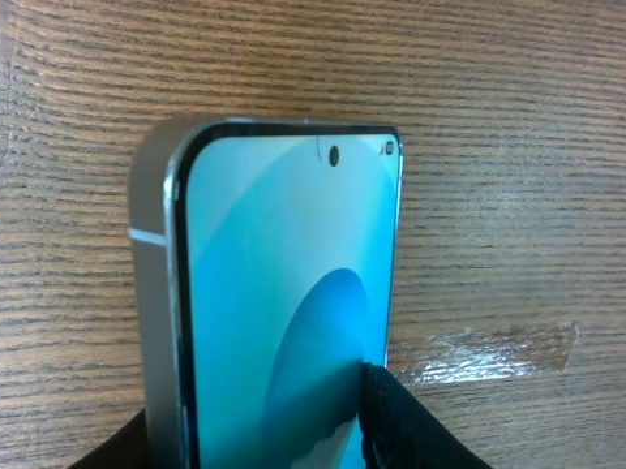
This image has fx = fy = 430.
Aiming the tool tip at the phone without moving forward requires 0.3 centimeters to the left and 5.1 centimeters up.
